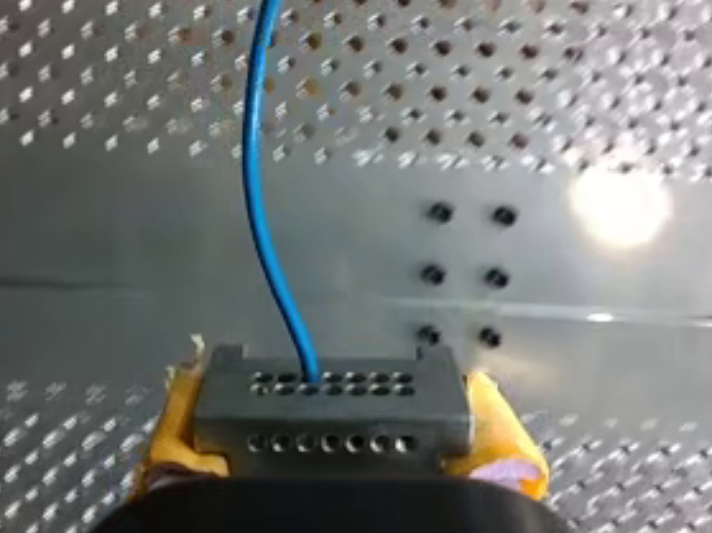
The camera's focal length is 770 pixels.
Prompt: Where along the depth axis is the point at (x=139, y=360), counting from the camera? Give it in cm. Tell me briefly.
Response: I'd say 38.0 centimetres.

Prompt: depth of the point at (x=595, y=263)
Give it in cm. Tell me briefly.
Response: 37.8 centimetres.

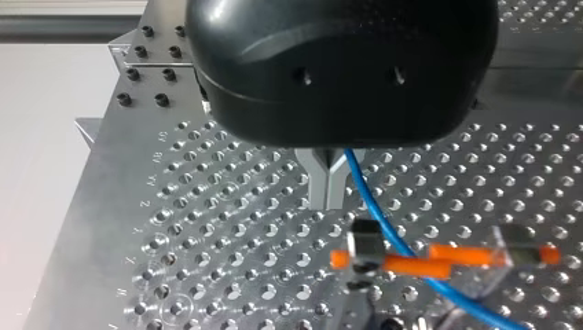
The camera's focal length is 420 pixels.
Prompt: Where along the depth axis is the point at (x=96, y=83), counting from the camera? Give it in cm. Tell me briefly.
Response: I'd say 40.9 centimetres.

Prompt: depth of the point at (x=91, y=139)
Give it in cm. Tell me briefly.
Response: 33.0 centimetres.

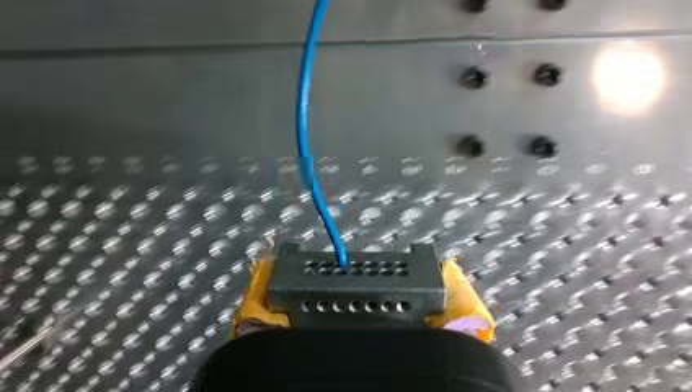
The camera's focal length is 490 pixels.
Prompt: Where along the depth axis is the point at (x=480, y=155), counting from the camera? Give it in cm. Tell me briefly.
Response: I'd say 22.3 centimetres.

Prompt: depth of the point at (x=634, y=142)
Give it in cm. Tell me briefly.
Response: 21.2 centimetres.

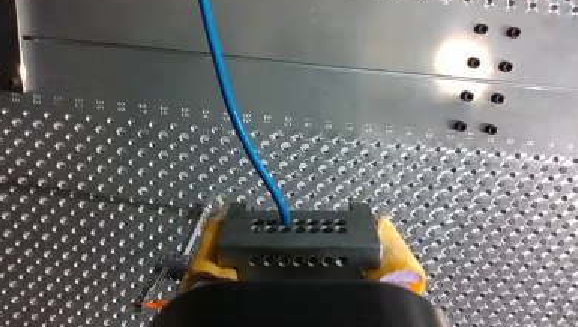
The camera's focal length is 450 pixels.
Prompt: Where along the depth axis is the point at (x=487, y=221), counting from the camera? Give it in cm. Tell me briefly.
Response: I'd say 47.1 centimetres.

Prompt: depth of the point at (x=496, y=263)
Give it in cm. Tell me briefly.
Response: 48.5 centimetres.

